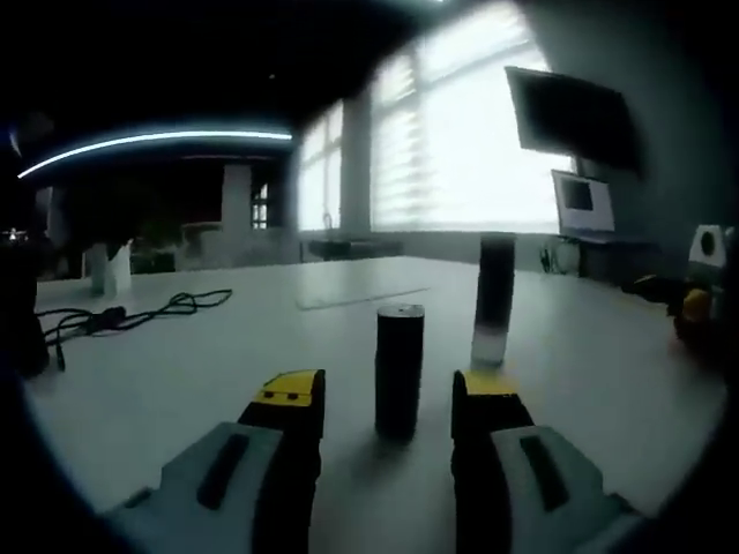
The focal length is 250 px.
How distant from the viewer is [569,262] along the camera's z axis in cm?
80.2

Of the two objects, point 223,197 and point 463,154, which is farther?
point 223,197

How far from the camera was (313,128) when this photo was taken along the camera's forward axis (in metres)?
3.362

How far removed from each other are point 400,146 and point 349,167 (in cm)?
87.0

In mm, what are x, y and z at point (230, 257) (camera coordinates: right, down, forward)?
(-787, -59, 1141)

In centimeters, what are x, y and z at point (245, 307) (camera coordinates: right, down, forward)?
(-25.1, 7.3, 41.3)

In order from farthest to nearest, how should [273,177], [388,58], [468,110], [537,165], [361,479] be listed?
[273,177]
[388,58]
[468,110]
[537,165]
[361,479]

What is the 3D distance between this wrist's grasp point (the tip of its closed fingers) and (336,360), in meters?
0.127

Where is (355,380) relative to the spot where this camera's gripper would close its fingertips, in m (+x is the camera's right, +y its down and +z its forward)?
(-0.018, 0.048, 0.076)

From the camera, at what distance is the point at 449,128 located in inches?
58.00

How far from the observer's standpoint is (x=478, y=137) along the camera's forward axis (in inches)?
51.30

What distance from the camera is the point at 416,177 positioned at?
181.7 centimetres

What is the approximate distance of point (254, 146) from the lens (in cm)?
344.0

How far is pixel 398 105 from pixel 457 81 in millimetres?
680

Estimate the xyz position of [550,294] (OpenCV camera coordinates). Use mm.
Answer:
(372, 56, 435)

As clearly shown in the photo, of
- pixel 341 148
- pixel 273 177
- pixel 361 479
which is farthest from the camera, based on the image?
pixel 273 177

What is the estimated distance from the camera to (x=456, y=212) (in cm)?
154.4

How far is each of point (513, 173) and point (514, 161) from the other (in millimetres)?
77

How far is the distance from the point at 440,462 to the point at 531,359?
0.158m

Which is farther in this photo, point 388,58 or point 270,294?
point 388,58

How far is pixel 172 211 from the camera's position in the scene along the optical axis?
3103mm

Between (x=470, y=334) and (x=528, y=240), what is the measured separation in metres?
1.109

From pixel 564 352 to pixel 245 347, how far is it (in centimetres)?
37.2

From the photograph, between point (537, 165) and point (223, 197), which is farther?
point (223, 197)

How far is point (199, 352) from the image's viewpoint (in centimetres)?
22.6

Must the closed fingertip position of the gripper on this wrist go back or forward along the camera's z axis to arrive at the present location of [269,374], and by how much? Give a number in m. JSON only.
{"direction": "forward", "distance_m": 0.081}

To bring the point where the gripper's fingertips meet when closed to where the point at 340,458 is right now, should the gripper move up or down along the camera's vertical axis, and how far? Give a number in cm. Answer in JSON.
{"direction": "down", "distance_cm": 6.0}
